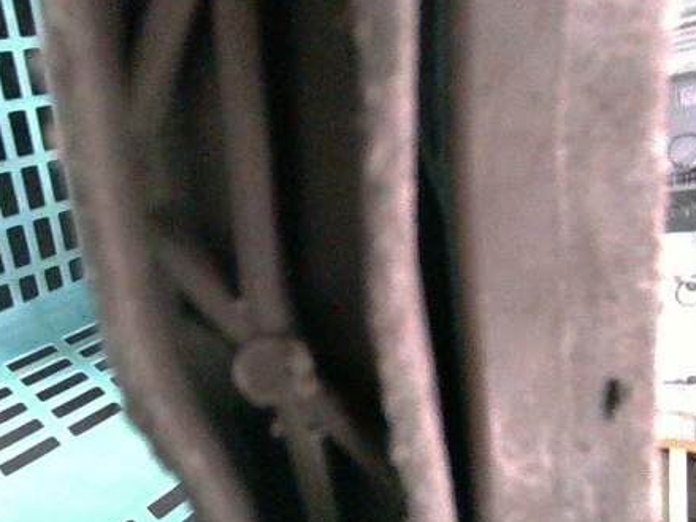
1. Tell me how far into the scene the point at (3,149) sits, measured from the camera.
276 millimetres
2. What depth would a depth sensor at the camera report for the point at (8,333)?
294 millimetres
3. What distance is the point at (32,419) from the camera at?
266 millimetres
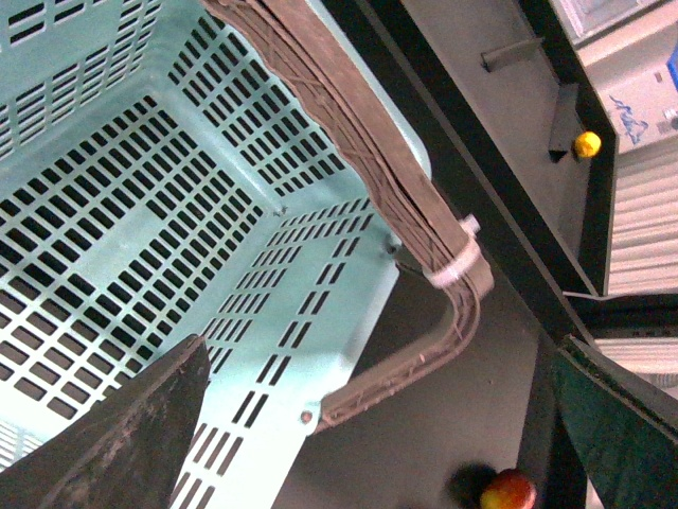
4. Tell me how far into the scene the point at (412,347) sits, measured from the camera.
231 millimetres
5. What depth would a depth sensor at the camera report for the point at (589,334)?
882 millimetres
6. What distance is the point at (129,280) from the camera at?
381 millimetres
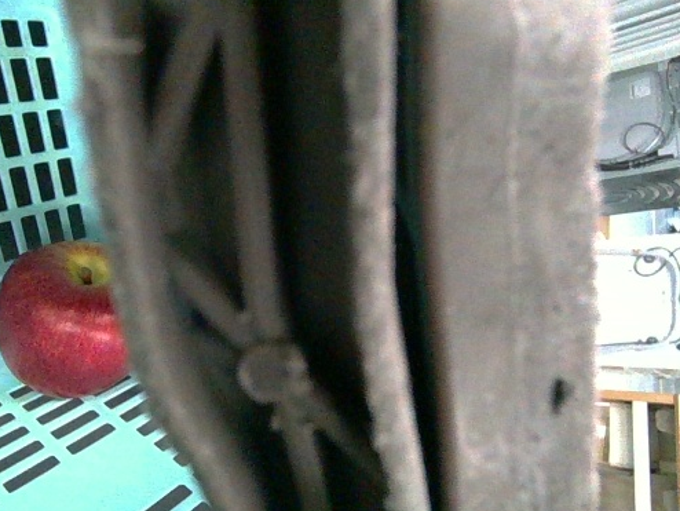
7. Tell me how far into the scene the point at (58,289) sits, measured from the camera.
231 millimetres
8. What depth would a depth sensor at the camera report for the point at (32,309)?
225 millimetres
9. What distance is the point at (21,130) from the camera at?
271 millimetres
